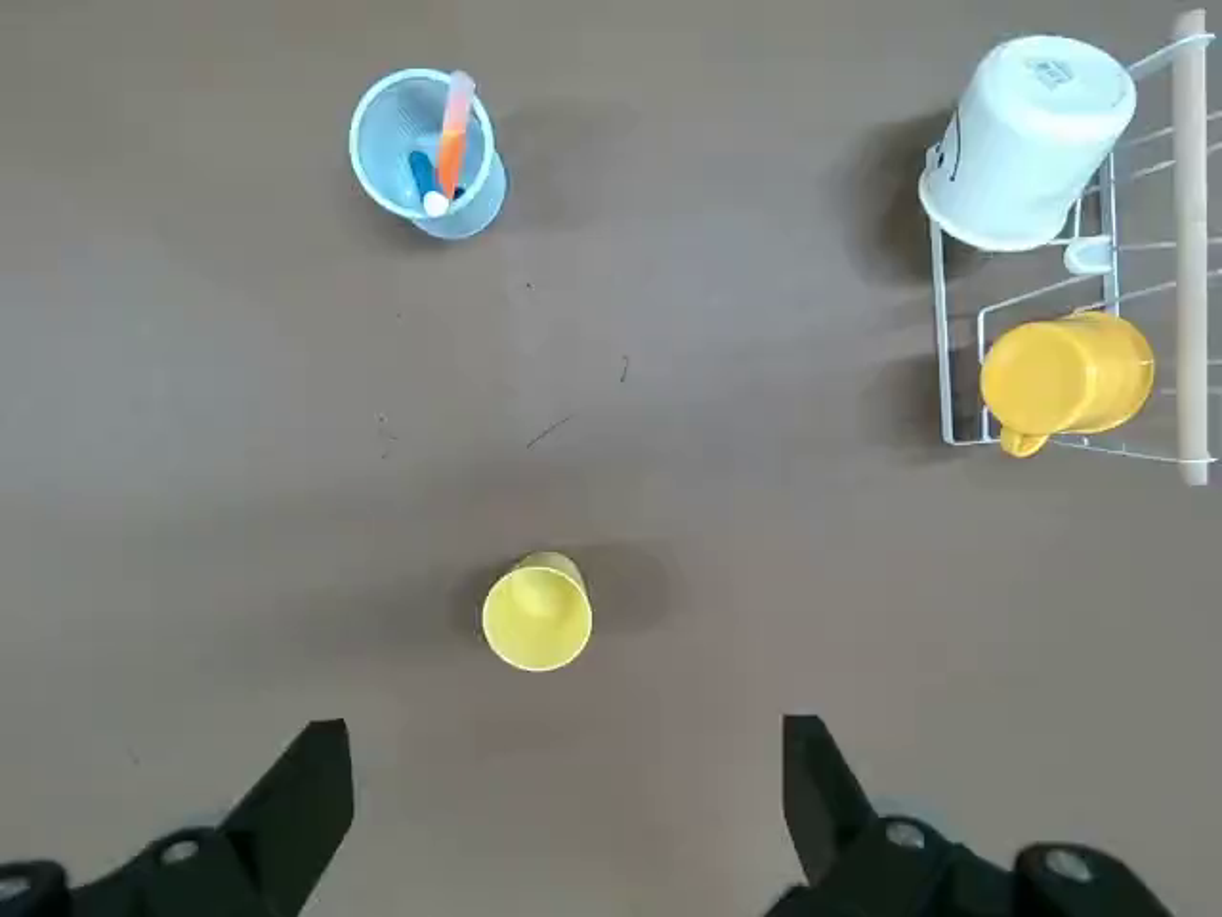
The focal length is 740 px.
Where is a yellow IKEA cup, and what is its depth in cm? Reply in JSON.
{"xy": [1075, 373], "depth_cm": 41.0}
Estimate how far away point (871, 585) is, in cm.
59.5
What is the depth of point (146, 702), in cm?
61.4
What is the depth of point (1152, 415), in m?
0.568
